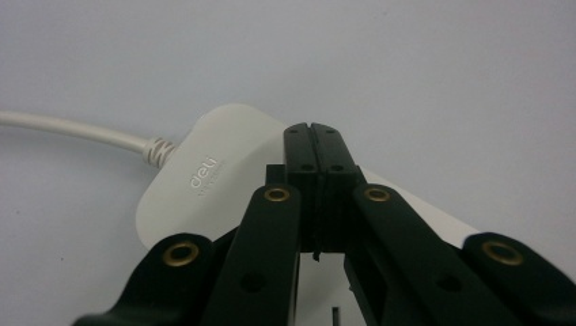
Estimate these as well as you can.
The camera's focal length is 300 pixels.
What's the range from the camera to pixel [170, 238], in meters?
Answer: Somewhere near 0.065 meters.
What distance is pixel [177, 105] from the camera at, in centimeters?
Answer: Depth: 16.0 centimeters.
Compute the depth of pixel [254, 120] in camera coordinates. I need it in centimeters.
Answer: 12.4 centimeters or so.
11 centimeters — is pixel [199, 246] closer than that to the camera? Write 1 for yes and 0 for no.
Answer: 1
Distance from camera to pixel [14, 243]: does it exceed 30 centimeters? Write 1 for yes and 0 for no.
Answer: 0
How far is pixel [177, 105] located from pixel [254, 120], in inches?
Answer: Somewhere around 2.4 inches.
